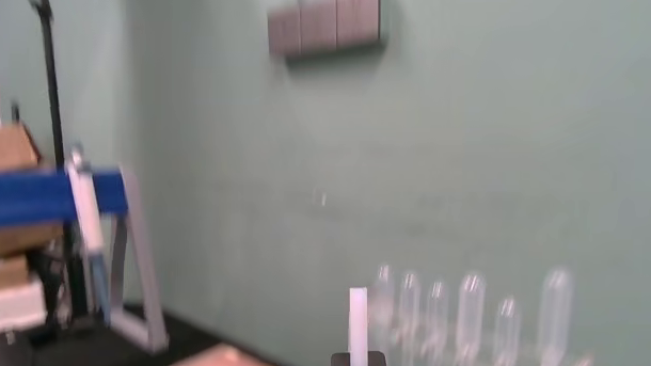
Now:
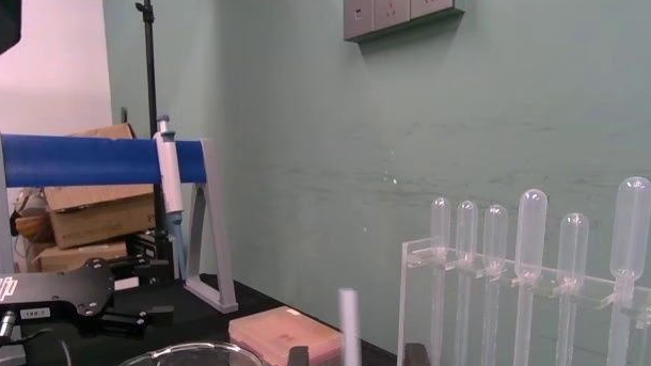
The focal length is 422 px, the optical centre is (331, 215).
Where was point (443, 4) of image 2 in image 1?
[369, 36]
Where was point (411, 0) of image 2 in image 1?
[337, 26]
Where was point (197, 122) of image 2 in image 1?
[107, 126]
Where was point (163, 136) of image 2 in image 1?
[79, 171]
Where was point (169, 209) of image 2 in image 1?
[88, 250]
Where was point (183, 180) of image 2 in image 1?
[101, 214]
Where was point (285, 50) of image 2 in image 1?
[206, 60]
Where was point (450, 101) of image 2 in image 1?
[377, 127]
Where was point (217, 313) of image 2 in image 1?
[146, 356]
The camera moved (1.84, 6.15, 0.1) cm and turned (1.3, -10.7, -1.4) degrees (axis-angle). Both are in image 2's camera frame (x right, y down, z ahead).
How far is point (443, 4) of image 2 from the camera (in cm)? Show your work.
In image 1: (369, 36)
Lens distortion: small
Corrected for the turn = (369, 36) rotated by (-1.3, 10.7, 1.4) degrees = (454, 43)
Shift in y = 43 - 4 = 39 px
Pixels from centre = 43 - 215 = -172 px
Depth = (focal length × move down - pixels from centre × move ahead) / shift = (422 × 6.15 - (-172) × 0.1) / 39 = (2595.3 - (-17.2)) / 39 = 2612.5 / 39 = 67.0 cm
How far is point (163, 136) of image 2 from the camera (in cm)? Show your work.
In image 1: (79, 171)
Lens distortion: small
Corrected for the turn = (79, 171) rotated by (-1.3, 10.7, 1.4) degrees = (177, 179)
Shift in y = 179 - 136 = 43 px
Pixels from centre = 179 - 215 = -36 px
Depth = (focal length × move down - pixels from centre × move ahead) / shift = (422 × 6.15 - (-36) × 0.1) / 43 = (2595.3 - (-3.6)) / 43 = 2598.9 / 43 = 60.4 cm
